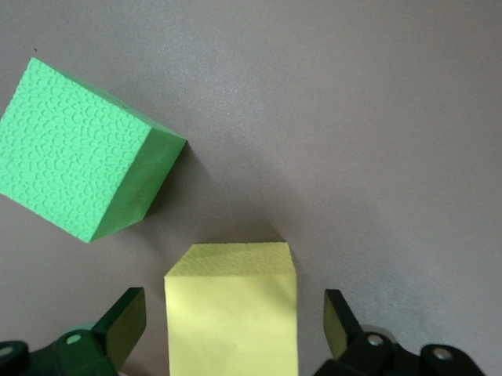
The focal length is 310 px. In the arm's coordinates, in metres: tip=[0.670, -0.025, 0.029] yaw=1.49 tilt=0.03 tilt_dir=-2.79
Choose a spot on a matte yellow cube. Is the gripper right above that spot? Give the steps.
Matte yellow cube: pixel (233, 309)
Spot straight below the gripper: (234, 306)
Error right in the picture ≈ 0.001 m
Error up in the picture ≈ 0.010 m
Picture right, in the arm's axes = (cos(yaw), sin(yaw)) = (cos(1.49), sin(1.49)) = (0.081, 0.997)
Picture up, in the arm's axes = (-sin(yaw), cos(yaw)) = (-0.997, 0.081)
Move = error right · picture right + error up · picture up = 0.001 · (0.081, 0.997) + 0.010 · (-0.997, 0.081) = (-0.010, 0.002) m
New position = tip + move = (0.670, -0.025) + (-0.010, 0.002) = (0.660, -0.023) m
Distance to move = √((-0.010)² + 0.002²) = 0.010 m
Lined up (within 0.02 m)? 0.010 < 0.02, so yes
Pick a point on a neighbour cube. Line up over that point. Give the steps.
Neighbour cube: pixel (79, 157)
Spot straight below the gripper: (234, 306)
Error right in the picture ≈ -0.064 m
Error up in the picture ≈ 0.080 m
Picture right, in the arm's axes = (cos(yaw), sin(yaw)) = (cos(1.49), sin(1.49)) = (0.081, 0.997)
Picture up, in the arm's axes = (-sin(yaw), cos(yaw)) = (-0.997, 0.081)
Move = error right · picture right + error up · picture up = -0.064 · (0.081, 0.997) + 0.080 · (-0.997, 0.081) = (-0.085, -0.057) m
New position = tip + move = (0.670, -0.025) + (-0.085, -0.057) = (0.585, -0.082) m
Distance to move = √((-0.085)² + (-0.057)²) = 0.102 m
Lined up already (within 0.02 m)? 0.102 ≥ 0.02, so no
